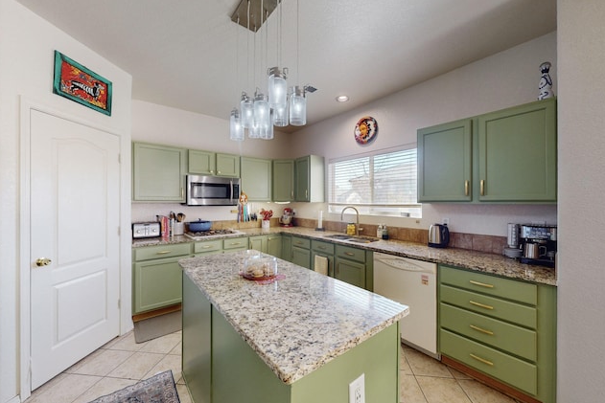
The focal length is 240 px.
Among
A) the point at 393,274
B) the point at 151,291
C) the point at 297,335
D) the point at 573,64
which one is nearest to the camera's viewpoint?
the point at 297,335

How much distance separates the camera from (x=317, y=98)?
3285 millimetres

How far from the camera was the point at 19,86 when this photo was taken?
5.64 feet

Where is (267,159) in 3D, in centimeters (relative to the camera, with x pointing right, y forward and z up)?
(-62, 429, 75)

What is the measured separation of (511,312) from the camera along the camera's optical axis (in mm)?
1724

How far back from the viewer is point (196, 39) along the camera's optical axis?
2.09 metres

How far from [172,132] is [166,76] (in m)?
1.09

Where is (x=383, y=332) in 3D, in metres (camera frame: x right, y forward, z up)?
(0.35, 1.04, -0.56)

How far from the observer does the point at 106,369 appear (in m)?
2.06

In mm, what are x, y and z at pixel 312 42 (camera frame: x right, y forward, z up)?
(83, 2116, 1395)

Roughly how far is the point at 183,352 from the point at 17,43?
2.56 metres

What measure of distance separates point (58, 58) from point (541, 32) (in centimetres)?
394

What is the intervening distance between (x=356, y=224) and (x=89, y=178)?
10.3 ft

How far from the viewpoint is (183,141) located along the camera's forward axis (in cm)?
371

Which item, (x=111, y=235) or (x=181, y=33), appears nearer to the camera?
(x=181, y=33)

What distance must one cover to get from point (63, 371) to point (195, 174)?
2.37 m

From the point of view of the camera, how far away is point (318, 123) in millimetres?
4297

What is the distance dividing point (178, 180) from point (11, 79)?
1.80 meters

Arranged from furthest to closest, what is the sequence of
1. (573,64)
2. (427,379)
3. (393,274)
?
(393,274) → (427,379) → (573,64)

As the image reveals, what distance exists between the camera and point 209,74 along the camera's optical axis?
2.66 m

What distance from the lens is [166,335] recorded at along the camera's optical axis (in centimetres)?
260

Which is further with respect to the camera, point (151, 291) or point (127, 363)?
point (151, 291)
